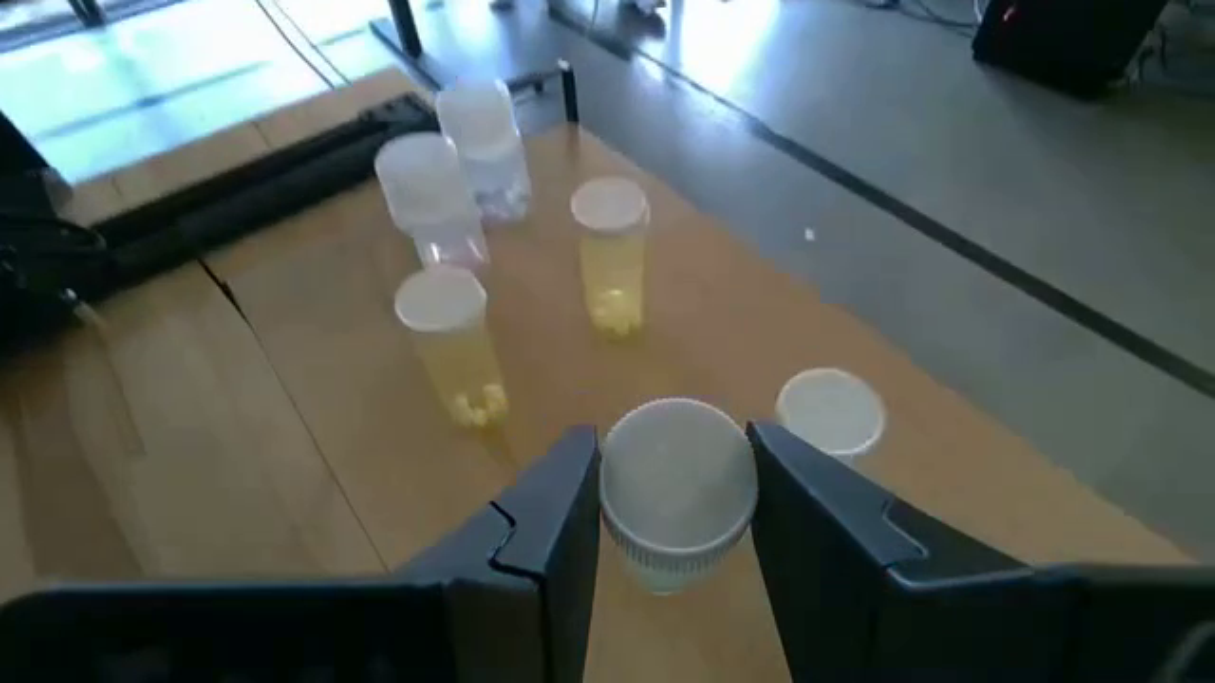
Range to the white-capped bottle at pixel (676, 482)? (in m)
The depth is 0.098 m.
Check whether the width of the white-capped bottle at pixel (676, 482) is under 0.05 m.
yes
